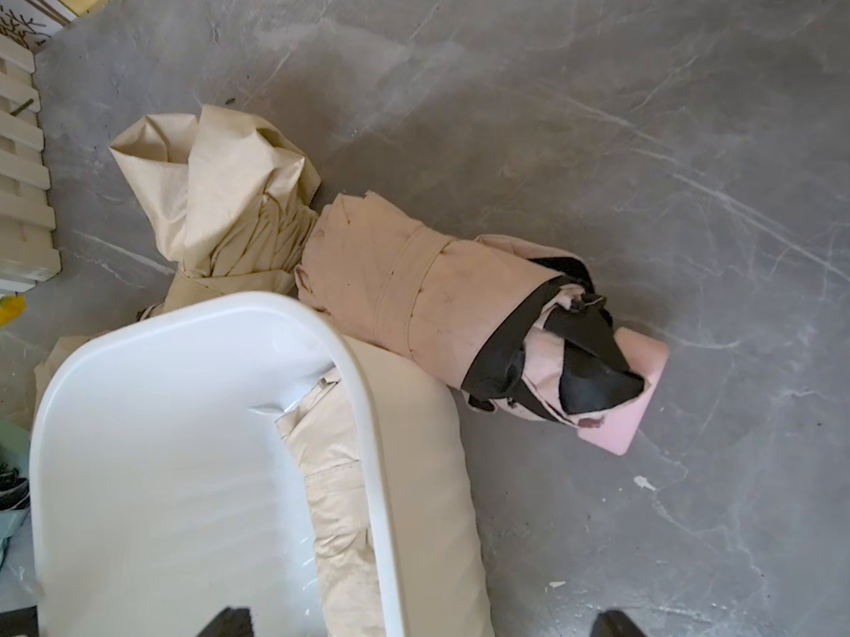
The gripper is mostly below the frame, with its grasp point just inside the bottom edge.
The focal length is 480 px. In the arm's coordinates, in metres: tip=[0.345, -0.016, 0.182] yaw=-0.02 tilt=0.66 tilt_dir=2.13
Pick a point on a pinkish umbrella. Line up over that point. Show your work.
Pinkish umbrella: at (452, 306)
Where the gripper would land: (541, 489)
Error right in the image ≈ -0.030 m
Error up in the image ≈ 0.084 m
Image right, in the arm's axes = (cos(yaw), sin(yaw)) = (cos(-0.02), sin(-0.02)) = (1.000, -0.020)
Image up, in the arm's axes = (-sin(yaw), cos(yaw)) = (0.020, 1.000)
Move = error right · image right + error up · image up = -0.030 · (1.000, -0.020) + 0.084 · (0.020, 1.000) = (-0.028, 0.085) m
Goal = tip + move = (0.345, -0.016) + (-0.028, 0.085) = (0.317, 0.069) m
Length of the move = √((-0.028)² + 0.085²) = 0.089 m
Lined up to begin with (within 0.02 m)? 0.089 ≥ 0.02, so no
